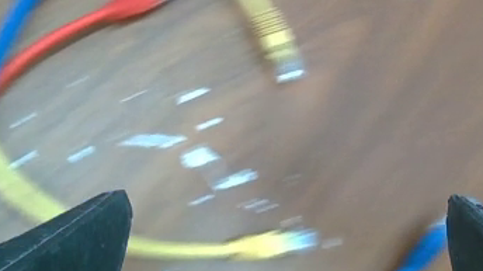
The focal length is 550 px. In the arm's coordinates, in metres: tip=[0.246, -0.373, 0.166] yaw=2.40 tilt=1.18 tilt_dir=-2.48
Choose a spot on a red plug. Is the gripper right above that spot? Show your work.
Red plug: pixel (141, 0)
Where the gripper would land: (184, 244)
Offset right in the picture ≈ -0.035 m
Offset up in the picture ≈ 0.128 m
Picture right, in the arm's axes = (cos(yaw), sin(yaw)) = (cos(2.40), sin(2.40)) = (-0.737, 0.675)
Picture up, in the arm's axes = (-sin(yaw), cos(yaw)) = (-0.675, -0.737)
Move = offset right × picture right + offset up × picture up = -0.035 × (-0.737, 0.675) + 0.128 × (-0.675, -0.737) = (-0.061, -0.118) m
New position = tip + move = (0.246, -0.373) + (-0.061, -0.118) = (0.185, -0.491) m
Distance to move = √((-0.061)² + (-0.118)²) = 0.133 m
Lined up (within 0.02 m)? 0.133 ≥ 0.02, so no
